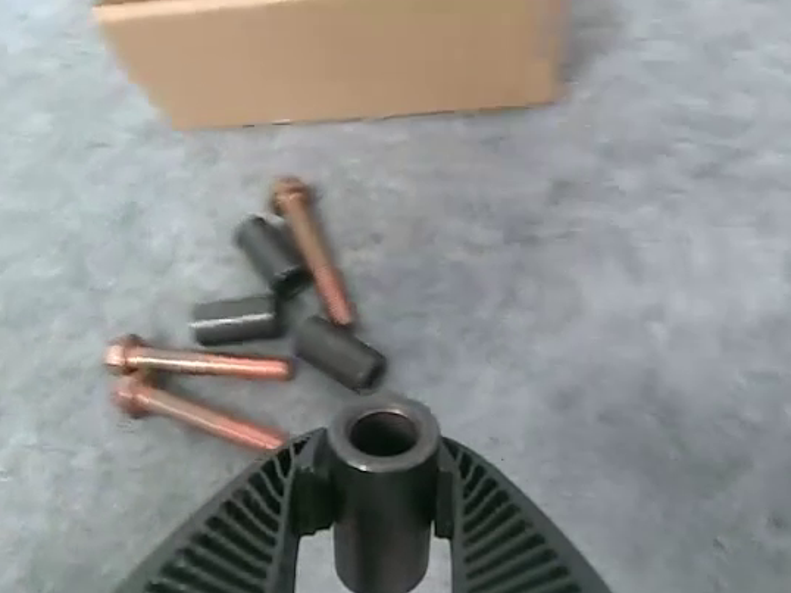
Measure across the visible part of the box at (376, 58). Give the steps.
Actual size ≈ 18.7 cm
Edges: (119, 58), (560, 58)
Size in the image = 560 − 119 = 441 px
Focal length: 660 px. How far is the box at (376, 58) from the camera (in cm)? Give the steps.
Distance = focal length × actual size / size in the image = 660 × 18.7 / 441 = 28.0 cm
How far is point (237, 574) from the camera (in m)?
0.090
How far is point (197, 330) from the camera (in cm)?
26.3
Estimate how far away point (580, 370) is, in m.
0.245
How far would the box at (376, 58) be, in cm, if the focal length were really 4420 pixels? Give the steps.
Distance = focal length × actual size / size in the image = 4420 × 18.7 / 441 = 187.4 cm
